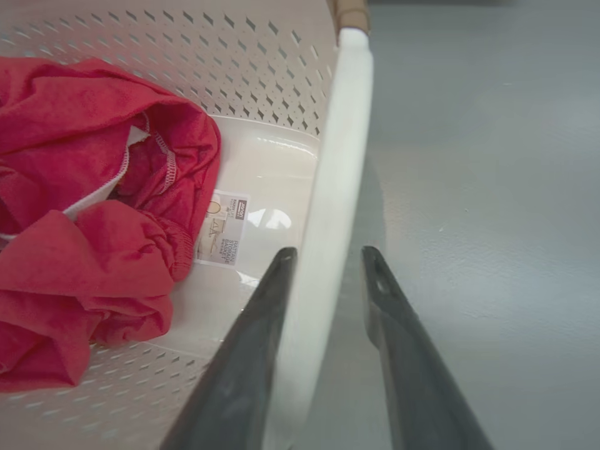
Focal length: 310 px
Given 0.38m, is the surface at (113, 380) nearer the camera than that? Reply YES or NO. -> YES.
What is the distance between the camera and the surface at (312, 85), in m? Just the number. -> 0.20
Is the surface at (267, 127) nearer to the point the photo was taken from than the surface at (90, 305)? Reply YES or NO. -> NO.
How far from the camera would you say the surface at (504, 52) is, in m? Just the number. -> 0.22
